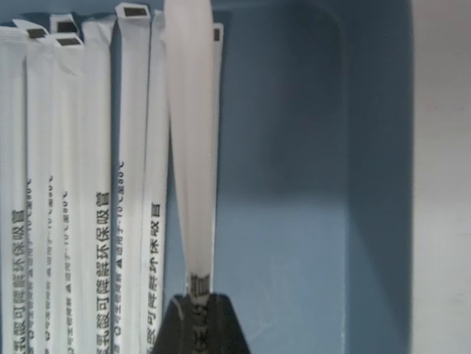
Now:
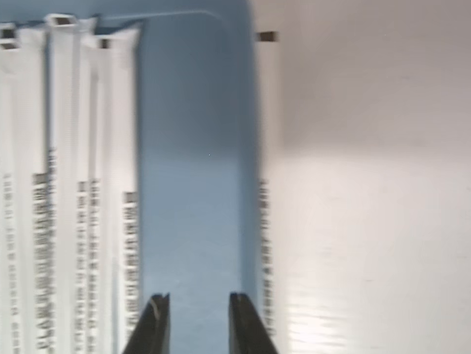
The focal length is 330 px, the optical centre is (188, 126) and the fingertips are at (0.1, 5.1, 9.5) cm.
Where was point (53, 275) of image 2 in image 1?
[117, 312]
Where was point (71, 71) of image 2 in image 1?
[145, 72]
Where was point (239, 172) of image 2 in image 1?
[347, 213]
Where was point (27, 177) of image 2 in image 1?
[88, 196]
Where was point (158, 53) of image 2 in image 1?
[243, 56]
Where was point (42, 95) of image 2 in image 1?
[108, 100]
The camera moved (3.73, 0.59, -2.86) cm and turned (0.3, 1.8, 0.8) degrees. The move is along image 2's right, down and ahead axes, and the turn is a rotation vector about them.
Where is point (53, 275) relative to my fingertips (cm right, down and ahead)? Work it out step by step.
In image 1: (117, 312)
Lens distortion: small
With the camera's turn undone = (117, 312) rotated by (-0.3, -1.8, -0.8) degrees = (108, 317)
Shift in x = 108 - 53 = 55 px
Pixels from centre = 108 - 188 = -80 px
Depth = (focal length * move right - pixels from centre * move ahead) / shift = (330 * 3.73 - (-80) * (-2.86)) / 55 = (1230.9 - 228.8) / 55 = 1002.1 / 55 = 18.2 cm
Right of the camera: about -7.5 cm
Down from the camera: about 7.7 cm
Offset = (right, down, depth) - fingertips = (-7.5, 7.7, 18.2) - (0.1, 5.1, 9.5) = (-7.6, 2.6, 8.7) cm
Would the fingertips close on that exact spot? no
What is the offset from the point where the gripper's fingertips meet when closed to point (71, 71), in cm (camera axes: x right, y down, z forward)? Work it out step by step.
In image 1: (145, 72)
Lens distortion: small
With the camera's turn undone = (145, 72) rotated by (-0.3, -1.8, -0.8) degrees = (134, 74)
Shift in x = 134 - 71 = 63 px
Pixels from centre = 134 - 188 = -54 px
Depth = (focal length * move right - pixels from centre * move ahead) / shift = (330 * 3.73 - (-54) * (-2.86)) / 63 = (1230.9 - 154.44) / 63 = 1076.46 / 63 = 17.1 cm
Right of the camera: about -6.1 cm
Down from the camera: about -2.6 cm
Offset = (right, down, depth) - fingertips = (-6.1, -2.6, 17.1) - (0.1, 5.1, 9.5) = (-6.2, -7.7, 7.6) cm
Would the fingertips close on that exact spot? no
